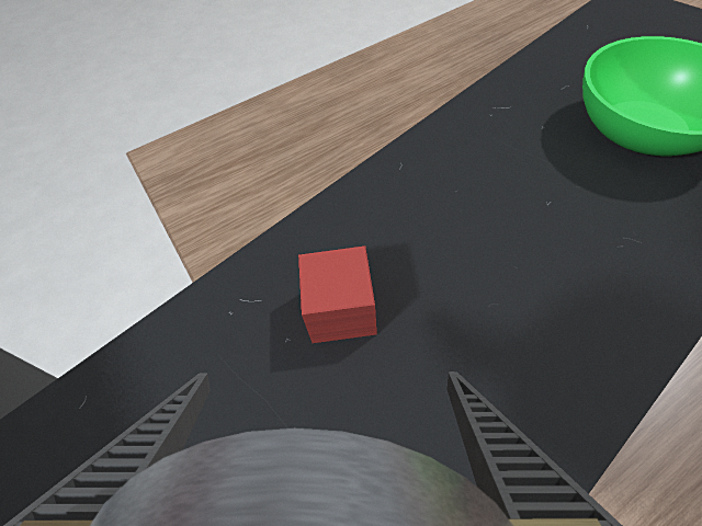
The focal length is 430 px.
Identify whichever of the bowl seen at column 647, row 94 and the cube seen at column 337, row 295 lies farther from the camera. Of the bowl seen at column 647, row 94 and the cube seen at column 337, row 295, the camera is farther from the bowl.
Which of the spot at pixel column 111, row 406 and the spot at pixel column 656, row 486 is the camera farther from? Of the spot at pixel column 111, row 406 and the spot at pixel column 656, row 486, the one farther from the camera is the spot at pixel column 111, row 406.
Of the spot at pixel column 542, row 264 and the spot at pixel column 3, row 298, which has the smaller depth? Comparing how far the spot at pixel column 542, row 264 and the spot at pixel column 3, row 298 are from the camera, the nearer is the spot at pixel column 542, row 264.
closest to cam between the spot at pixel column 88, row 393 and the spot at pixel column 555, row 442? Of the spot at pixel column 555, row 442 and the spot at pixel column 88, row 393, the one nearer the lens is the spot at pixel column 555, row 442.
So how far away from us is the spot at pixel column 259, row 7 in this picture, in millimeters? The camera sees the spot at pixel column 259, row 7 at a depth of 1961 mm.
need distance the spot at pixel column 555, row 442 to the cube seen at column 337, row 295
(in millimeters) Measured point to point, the spot at pixel column 555, row 442 and the cube seen at column 337, row 295 are 121 mm apart.
